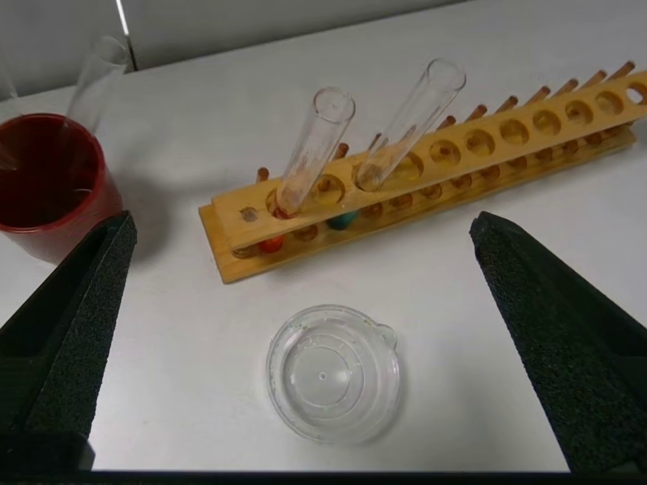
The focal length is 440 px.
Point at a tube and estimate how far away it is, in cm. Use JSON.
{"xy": [441, 83], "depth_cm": 18.8}
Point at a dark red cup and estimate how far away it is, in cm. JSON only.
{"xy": [43, 203], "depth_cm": 31.0}
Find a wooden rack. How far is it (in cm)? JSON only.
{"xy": [495, 152], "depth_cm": 30.0}
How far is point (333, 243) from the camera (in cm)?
35.0
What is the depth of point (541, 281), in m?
0.09
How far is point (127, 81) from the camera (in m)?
0.40
